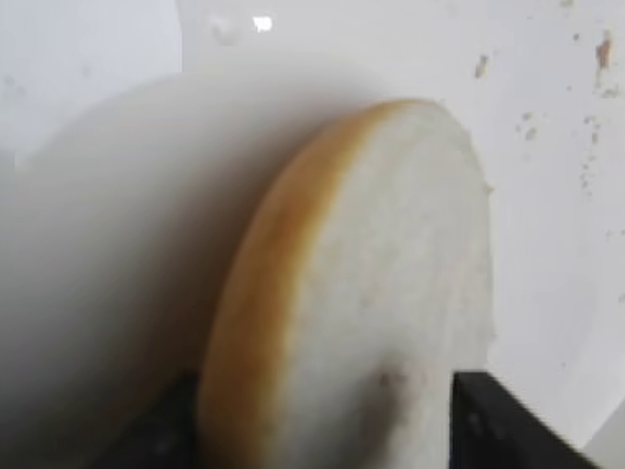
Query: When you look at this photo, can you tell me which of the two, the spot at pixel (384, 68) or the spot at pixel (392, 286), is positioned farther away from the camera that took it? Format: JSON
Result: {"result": "spot at pixel (384, 68)"}
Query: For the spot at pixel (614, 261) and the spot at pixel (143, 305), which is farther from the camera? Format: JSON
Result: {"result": "spot at pixel (614, 261)"}
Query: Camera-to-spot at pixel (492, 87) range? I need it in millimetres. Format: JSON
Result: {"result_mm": 171}
